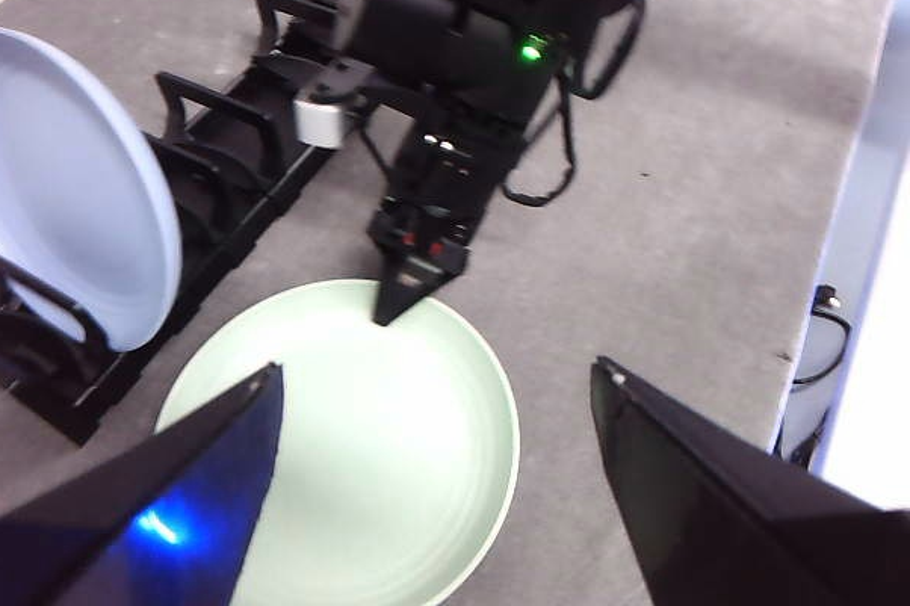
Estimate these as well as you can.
The blue plate at x=56, y=200 should sit in the middle of the final image. Trimming is not allowed, only adding canvas: which side, left or right?

left

If an object sitting exactly at the photo's centre swapped places with the blue plate at x=56, y=200, which way would that object move, left or right?

left

